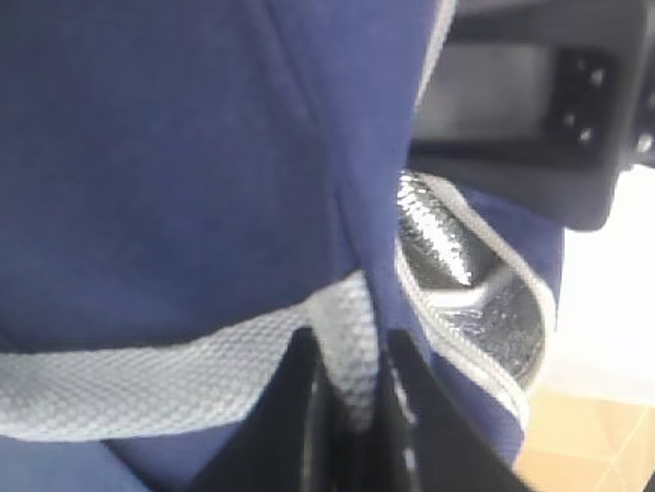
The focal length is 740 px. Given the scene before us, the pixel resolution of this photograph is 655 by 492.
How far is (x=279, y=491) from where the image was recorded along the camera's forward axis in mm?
76

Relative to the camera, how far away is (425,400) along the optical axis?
0.09 meters

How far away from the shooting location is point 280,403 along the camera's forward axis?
0.09m

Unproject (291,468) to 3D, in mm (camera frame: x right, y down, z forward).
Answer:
(-4, 23, 80)

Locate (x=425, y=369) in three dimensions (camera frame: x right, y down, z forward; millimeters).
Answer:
(13, 17, 102)

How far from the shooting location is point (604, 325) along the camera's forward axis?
1181mm

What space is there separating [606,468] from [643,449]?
0.15 metres

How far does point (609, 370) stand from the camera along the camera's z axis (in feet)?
4.11

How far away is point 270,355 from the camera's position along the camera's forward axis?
12.8 cm

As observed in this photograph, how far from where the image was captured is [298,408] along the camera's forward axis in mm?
92

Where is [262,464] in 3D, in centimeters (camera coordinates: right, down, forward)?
(-0.7, 2.3, 8.1)

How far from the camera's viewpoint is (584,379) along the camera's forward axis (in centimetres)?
131.5

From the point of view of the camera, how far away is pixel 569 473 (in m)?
1.72
